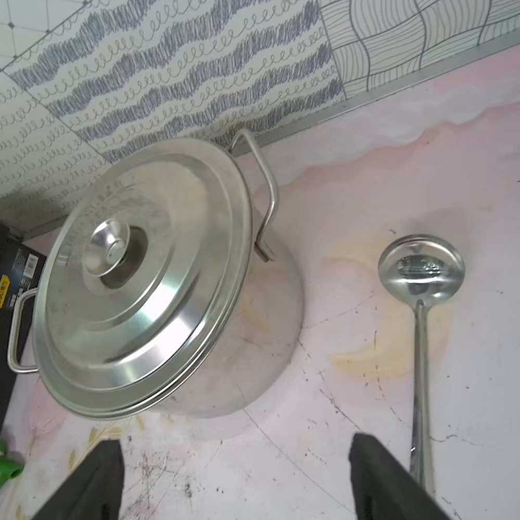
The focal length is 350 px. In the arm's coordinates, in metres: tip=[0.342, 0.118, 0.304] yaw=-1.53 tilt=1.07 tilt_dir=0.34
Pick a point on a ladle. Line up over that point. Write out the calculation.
Ladle: pixel (420, 356)
Going straight down, the gripper lands at: (389, 471)
Gap right in the picture ≈ 0.047 m
Gap up in the picture ≈ 0.089 m
Picture right, in the arm's axes = (cos(yaw), sin(yaw)) = (cos(-1.53), sin(-1.53)) = (0.041, -0.999)
Picture up, in the arm's axes = (-sin(yaw), cos(yaw)) = (0.999, 0.041)
Move = gap right × picture right + gap up × picture up = 0.047 × (0.041, -0.999) + 0.089 × (0.999, 0.041) = (0.091, -0.043) m
New position = tip + move = (0.342, 0.118) + (0.091, -0.043) = (0.433, 0.075) m
Distance to move = √(0.091² + (-0.043)²) = 0.101 m
Lined up to begin with (within 0.02 m)? 0.101 ≥ 0.02, so no
